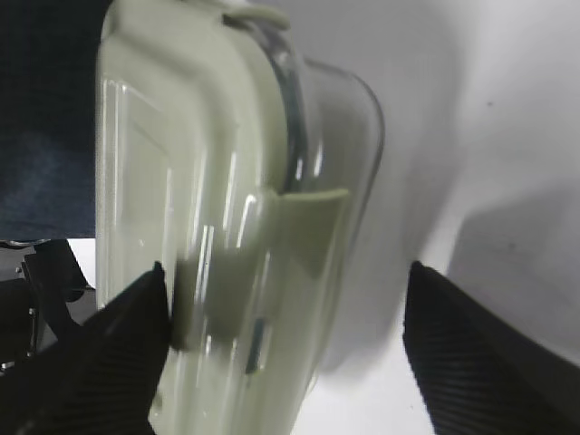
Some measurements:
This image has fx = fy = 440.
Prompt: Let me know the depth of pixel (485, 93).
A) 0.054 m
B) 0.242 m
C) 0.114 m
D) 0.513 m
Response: C) 0.114 m

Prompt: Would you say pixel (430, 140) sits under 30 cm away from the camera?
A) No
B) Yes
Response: B) Yes

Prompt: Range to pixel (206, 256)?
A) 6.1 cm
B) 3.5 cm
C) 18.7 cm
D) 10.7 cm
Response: D) 10.7 cm

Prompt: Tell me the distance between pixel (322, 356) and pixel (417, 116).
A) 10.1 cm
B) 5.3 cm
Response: A) 10.1 cm

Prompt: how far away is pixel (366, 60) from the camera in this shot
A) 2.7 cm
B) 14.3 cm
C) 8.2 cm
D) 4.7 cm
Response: B) 14.3 cm

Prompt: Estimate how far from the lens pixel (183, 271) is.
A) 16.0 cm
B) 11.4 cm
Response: B) 11.4 cm

